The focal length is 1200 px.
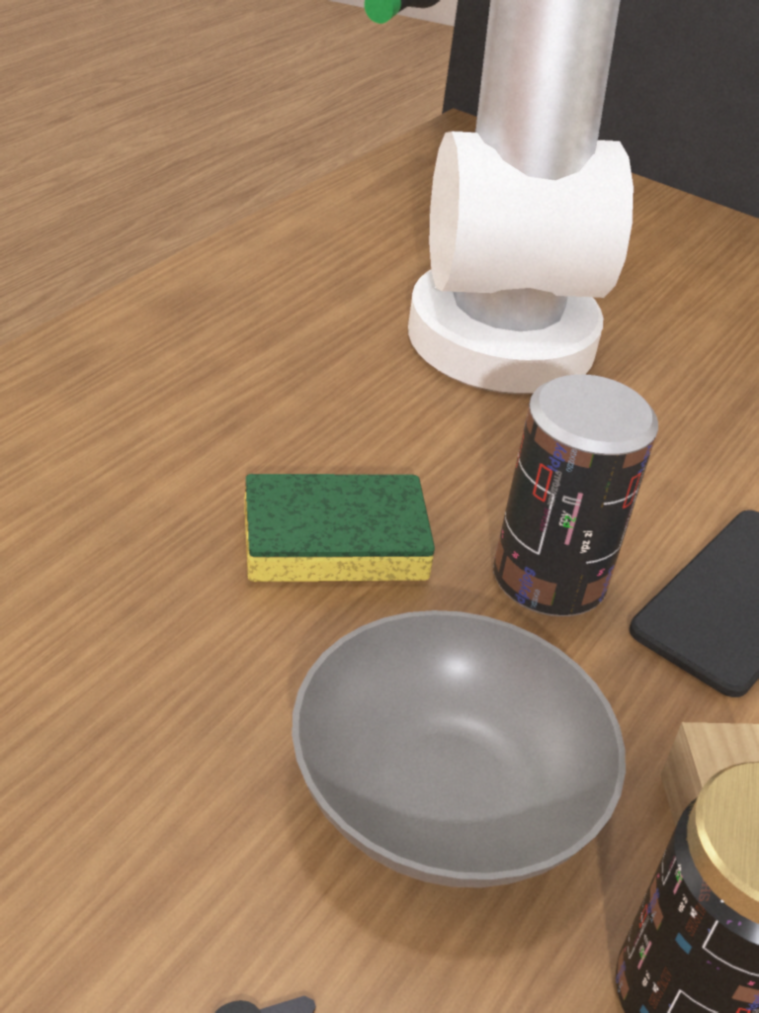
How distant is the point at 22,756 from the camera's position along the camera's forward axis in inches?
21.98

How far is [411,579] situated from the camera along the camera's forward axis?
0.672 m

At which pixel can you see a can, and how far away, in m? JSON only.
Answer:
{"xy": [572, 493], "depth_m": 0.604}

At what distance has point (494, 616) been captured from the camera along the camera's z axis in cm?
66.0

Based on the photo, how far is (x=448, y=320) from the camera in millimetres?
824

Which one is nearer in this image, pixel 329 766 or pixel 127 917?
pixel 127 917

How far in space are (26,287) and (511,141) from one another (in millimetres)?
1719

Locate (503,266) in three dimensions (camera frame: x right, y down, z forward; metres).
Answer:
(0.080, -0.155, 0.776)

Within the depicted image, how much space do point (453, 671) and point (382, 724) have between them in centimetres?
4.5

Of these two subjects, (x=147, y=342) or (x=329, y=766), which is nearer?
(x=329, y=766)

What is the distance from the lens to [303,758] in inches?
20.61

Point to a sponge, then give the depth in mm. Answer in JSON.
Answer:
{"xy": [336, 527], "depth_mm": 665}

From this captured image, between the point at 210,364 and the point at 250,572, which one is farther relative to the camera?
the point at 210,364

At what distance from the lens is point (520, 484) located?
2.061 ft

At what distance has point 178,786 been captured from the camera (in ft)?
1.819

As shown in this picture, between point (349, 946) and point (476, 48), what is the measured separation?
2.973 feet

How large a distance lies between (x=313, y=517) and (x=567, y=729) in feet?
0.613

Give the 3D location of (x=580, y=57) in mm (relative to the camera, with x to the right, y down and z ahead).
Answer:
(122, -272, 728)

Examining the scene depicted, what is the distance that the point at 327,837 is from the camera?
542 mm
